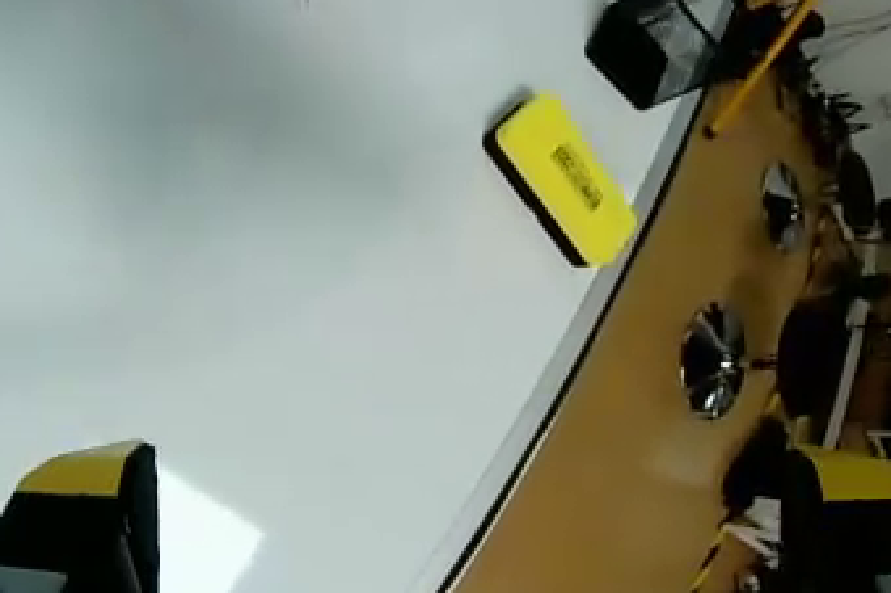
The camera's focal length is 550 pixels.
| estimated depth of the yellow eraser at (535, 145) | 32.6 cm. |
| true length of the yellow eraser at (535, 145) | 11.2 cm. |
